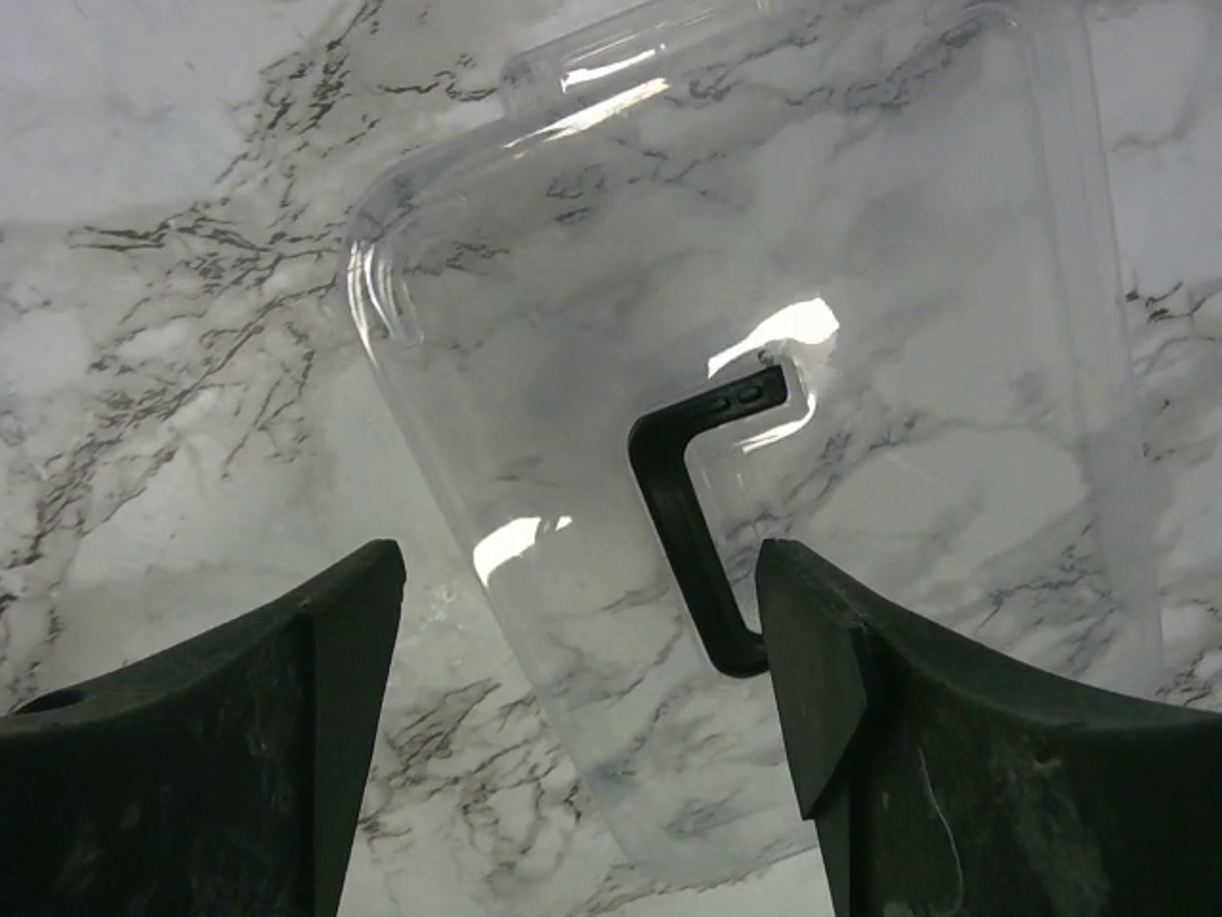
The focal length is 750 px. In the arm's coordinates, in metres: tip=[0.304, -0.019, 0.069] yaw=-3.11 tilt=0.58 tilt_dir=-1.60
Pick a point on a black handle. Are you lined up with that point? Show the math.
Black handle: pixel (659, 438)
Where the gripper would land: (576, 471)
Offset right in the picture ~ 0.018 m
Offset up in the picture ~ 0.015 m
Picture right, in the arm's axes = (cos(yaw), sin(yaw)) = (cos(-3.11), sin(-3.11)) = (-1.000, -0.032)
Picture up, in the arm's axes = (-sin(yaw), cos(yaw)) = (0.032, -1.000)
Move = offset right * picture right + offset up * picture up = 0.018 * (-1.000, -0.032) + 0.015 * (0.032, -1.000) = (-0.018, -0.016) m
Target = tip + move = (0.304, -0.019) + (-0.018, -0.016) = (0.286, -0.035) m
Distance to move = sqrt((-0.018)**2 + (-0.016)**2) = 0.024 m
Lined up (within 0.02 m)? 0.024 >= 0.02, so no
